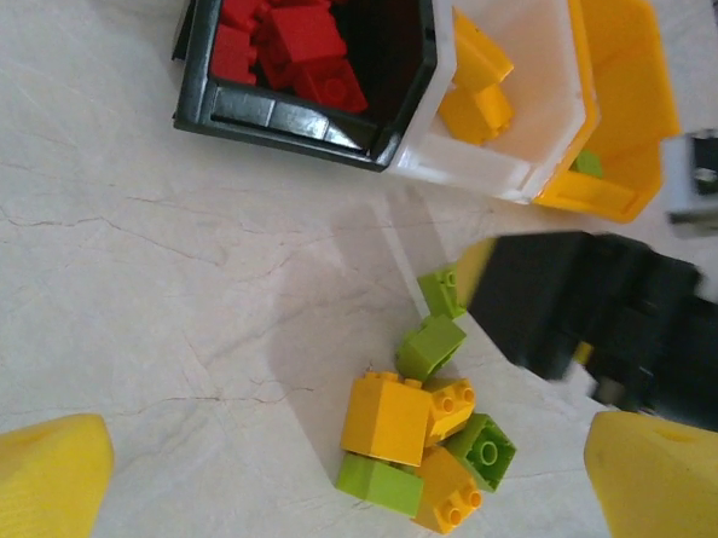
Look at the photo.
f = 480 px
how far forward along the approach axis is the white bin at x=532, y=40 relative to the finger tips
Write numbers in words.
thirty centimetres

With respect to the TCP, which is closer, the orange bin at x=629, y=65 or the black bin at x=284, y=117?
the black bin

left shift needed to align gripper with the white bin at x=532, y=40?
nope

